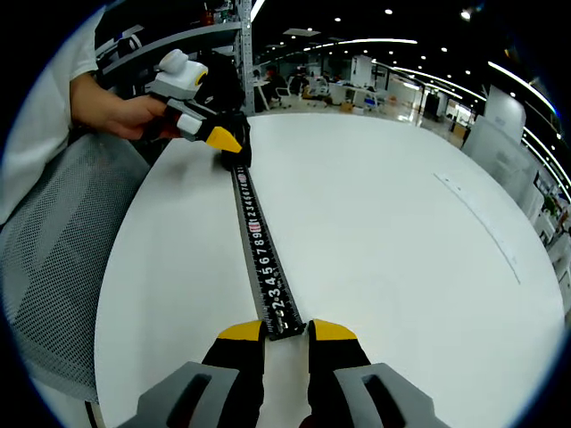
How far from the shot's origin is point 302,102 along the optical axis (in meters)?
3.823

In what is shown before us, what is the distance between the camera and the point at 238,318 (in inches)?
5.06

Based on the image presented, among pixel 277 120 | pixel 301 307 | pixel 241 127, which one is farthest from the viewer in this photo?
pixel 277 120

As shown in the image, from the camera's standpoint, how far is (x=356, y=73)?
12.225 feet

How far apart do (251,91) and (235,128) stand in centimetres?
82.5

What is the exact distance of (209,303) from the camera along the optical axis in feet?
0.442

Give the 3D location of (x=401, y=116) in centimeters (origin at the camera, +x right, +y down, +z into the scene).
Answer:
(284.0, -272.0, 352.3)

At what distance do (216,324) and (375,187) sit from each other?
0.837ft

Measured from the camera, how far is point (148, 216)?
204 millimetres

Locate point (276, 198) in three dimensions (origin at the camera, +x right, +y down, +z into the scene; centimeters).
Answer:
(-1.5, -3.2, 22.5)

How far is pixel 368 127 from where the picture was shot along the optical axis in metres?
0.474

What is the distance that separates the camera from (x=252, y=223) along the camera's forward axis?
0.184 metres

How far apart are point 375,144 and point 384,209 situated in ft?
0.790

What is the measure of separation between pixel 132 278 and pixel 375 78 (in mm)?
6062

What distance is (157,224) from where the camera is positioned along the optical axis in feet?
0.633

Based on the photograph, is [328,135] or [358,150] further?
[328,135]

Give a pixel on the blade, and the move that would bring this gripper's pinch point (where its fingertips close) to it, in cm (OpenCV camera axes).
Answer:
[260, 242], offset (-2.9, -4.6, 4.3)

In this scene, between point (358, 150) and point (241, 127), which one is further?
point (358, 150)

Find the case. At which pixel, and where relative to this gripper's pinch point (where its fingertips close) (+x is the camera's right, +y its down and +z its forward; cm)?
(236,160), offset (-8.1, -15.9, 13.9)
